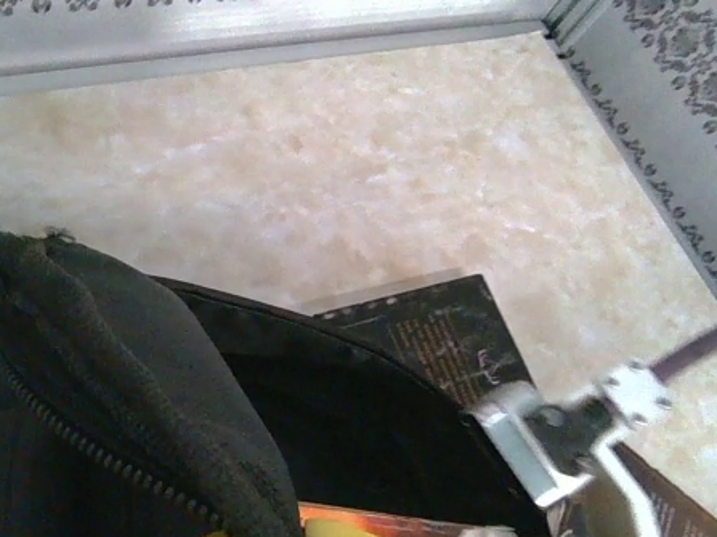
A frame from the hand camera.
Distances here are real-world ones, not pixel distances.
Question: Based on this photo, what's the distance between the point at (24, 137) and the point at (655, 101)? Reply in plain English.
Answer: As the crow flies, the point at (24, 137) to the point at (655, 101) is 66.6 centimetres.

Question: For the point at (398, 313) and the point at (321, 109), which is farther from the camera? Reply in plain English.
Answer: Comparing the point at (321, 109) and the point at (398, 313), the more distant object is the point at (321, 109).

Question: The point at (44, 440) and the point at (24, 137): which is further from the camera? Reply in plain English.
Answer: Between the point at (44, 440) and the point at (24, 137), the one lying at greater depth is the point at (24, 137).

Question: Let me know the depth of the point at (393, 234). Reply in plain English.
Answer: The depth of the point at (393, 234) is 52.8 centimetres.

